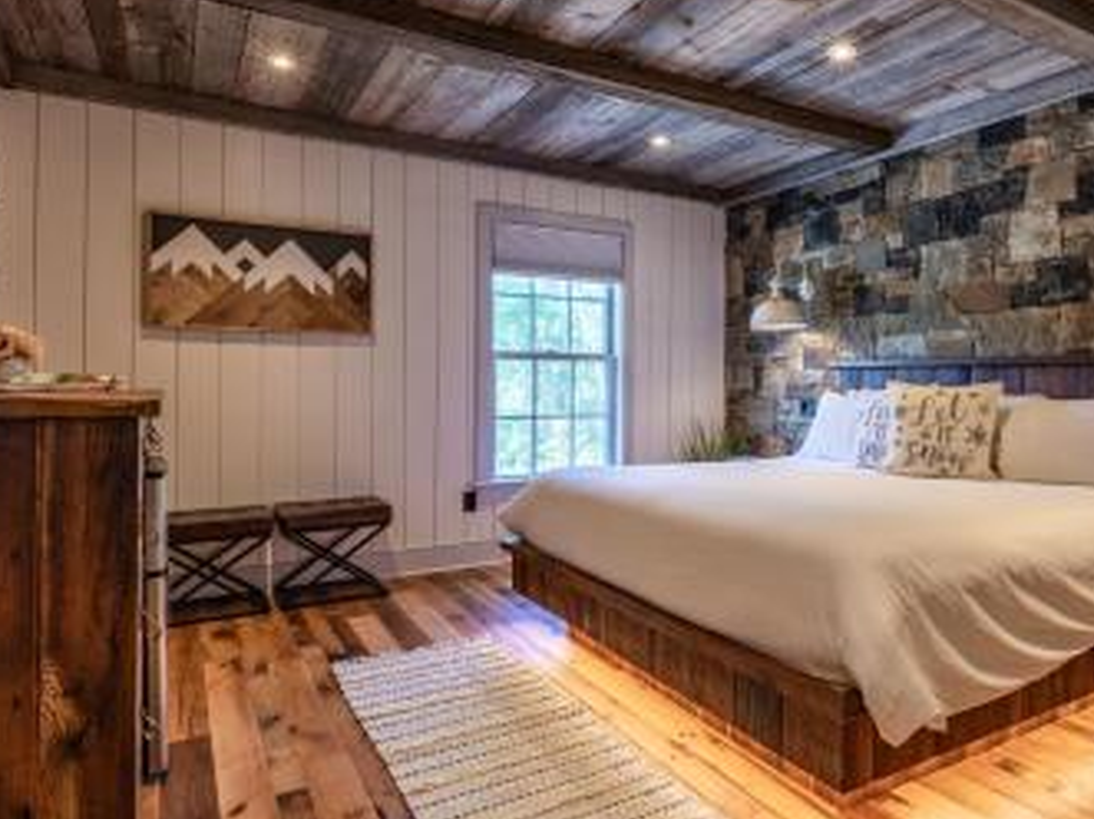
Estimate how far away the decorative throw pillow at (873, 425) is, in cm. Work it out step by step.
Endpoints: (879, 389), (873, 469)
True size ≈ 37.4 cm
Size in pixels = sqrt((879 - 873)^2 + (469 - 389)^2) = 80 px
Focal length ≈ 760 px
Depth = focal length * true size / size in pixels = 760 * 37.4 / 80 = 355.3 cm
